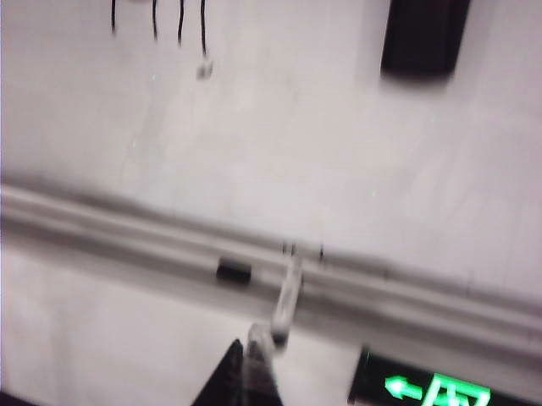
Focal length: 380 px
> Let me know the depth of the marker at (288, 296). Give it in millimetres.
Approx. 362 mm.
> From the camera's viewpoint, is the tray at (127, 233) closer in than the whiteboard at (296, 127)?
No.
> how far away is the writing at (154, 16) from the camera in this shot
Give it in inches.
Approx. 13.1 in.
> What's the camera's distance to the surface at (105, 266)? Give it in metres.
Approx. 0.382 m.
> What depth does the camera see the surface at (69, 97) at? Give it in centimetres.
Approx. 38.7 cm.
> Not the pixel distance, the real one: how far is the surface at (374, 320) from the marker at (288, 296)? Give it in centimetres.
Approx. 8.1 cm.
